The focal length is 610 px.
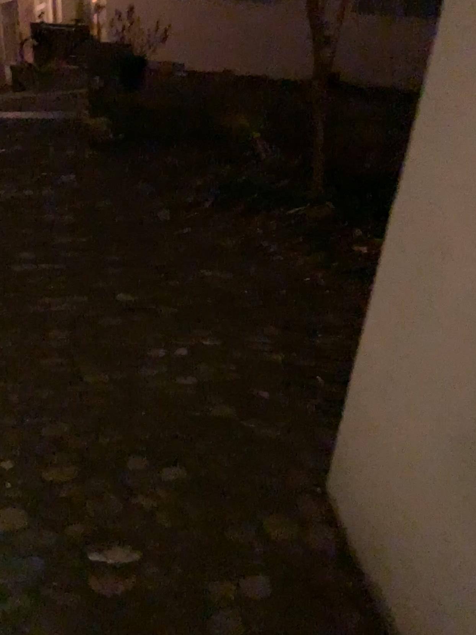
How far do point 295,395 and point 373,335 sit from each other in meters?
0.85

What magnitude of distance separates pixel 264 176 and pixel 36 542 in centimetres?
344

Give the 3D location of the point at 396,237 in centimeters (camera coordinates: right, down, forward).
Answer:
(32, -16, 125)

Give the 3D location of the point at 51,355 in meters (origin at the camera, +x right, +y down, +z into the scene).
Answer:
(-0.70, 0.14, 2.27)

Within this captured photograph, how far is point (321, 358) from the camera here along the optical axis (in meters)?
2.47

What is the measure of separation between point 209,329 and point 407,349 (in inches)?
55.7

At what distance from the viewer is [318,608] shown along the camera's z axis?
143 centimetres

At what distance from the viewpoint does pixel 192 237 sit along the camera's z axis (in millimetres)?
3539

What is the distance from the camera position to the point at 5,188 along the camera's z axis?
4045 mm

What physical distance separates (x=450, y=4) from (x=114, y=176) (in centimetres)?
371

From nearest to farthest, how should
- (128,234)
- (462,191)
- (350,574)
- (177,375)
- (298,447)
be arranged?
1. (462,191)
2. (350,574)
3. (298,447)
4. (177,375)
5. (128,234)

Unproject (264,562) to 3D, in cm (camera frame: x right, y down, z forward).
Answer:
(6, 61, 153)

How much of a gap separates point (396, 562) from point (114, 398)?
1096 millimetres

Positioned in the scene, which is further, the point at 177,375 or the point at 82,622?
the point at 177,375

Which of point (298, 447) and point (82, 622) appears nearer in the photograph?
point (82, 622)

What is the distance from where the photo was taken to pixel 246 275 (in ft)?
10.3

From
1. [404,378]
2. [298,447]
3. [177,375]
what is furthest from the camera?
[177,375]

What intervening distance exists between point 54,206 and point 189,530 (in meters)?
2.73

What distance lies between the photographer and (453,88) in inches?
41.0

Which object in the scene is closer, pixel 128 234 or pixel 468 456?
pixel 468 456

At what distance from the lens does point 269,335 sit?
259cm

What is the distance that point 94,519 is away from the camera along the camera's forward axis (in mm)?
1603

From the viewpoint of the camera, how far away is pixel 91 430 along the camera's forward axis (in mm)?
1915
